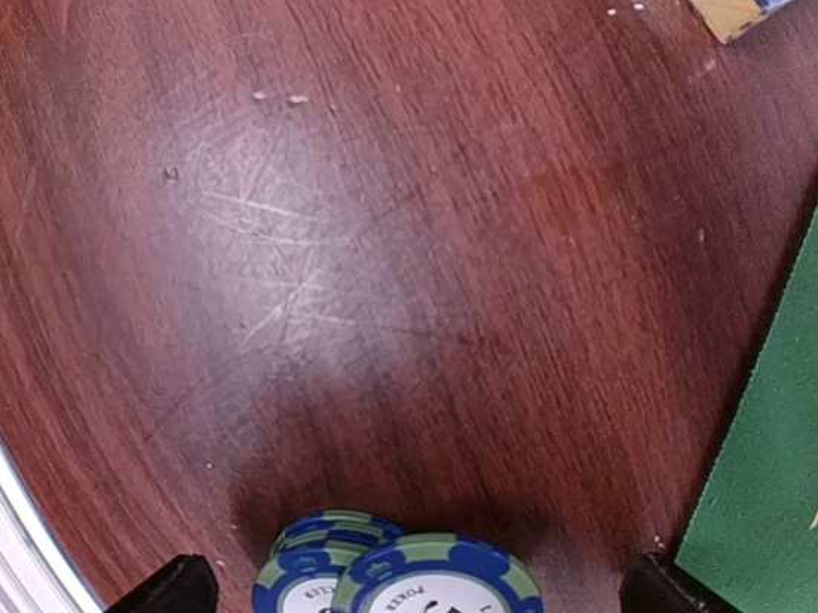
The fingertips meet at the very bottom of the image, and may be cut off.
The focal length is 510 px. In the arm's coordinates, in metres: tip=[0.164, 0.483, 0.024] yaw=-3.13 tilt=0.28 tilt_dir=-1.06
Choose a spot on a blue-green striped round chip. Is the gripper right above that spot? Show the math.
Blue-green striped round chip: pixel (441, 609)
Going straight down, the gripper lands at: (419, 594)
Error right in the image: about 0.006 m
Error up in the image: about 0.006 m, after correcting for the viewing angle (in raw pixels, the point is below the landing spot)
Image right, in the arm's axes = (cos(yaw), sin(yaw)) = (cos(-3.13), sin(-3.13)) = (-1.000, -0.012)
Image up, in the arm's axes = (-sin(yaw), cos(yaw)) = (0.012, -1.000)
Move = error right * image right + error up * image up = 0.006 * (-1.000, -0.012) + 0.006 * (0.012, -1.000) = (-0.006, -0.006) m
New position = tip + move = (0.164, 0.483) + (-0.006, -0.006) = (0.158, 0.477) m
Distance to move = sqrt((-0.006)^2 + (-0.006)^2) = 0.008 m
Lined up (within 0.02 m)? 0.008 < 0.02, so yes
